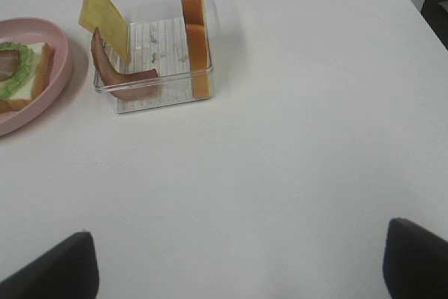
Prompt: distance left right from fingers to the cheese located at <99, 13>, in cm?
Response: Probably 15.7 cm left.

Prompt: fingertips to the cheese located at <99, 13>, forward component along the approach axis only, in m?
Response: Roughly 0.399 m ahead of the tips.

